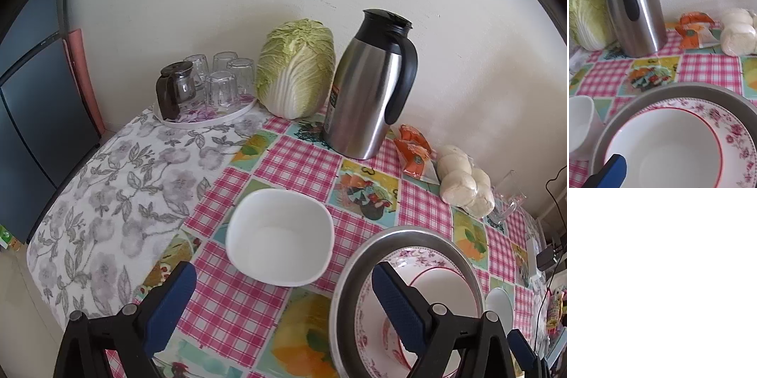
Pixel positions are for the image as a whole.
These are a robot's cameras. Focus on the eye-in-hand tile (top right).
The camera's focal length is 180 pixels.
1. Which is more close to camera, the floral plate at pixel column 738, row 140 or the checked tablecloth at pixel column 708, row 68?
the floral plate
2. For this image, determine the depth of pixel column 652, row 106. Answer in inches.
about 9.7 inches
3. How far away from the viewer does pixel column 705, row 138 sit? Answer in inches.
about 6.6 inches
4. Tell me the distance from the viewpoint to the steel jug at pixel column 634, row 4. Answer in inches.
about 11.5 inches
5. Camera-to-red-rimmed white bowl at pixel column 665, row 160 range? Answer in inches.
about 8.1 inches
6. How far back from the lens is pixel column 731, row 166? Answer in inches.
about 7.3 inches
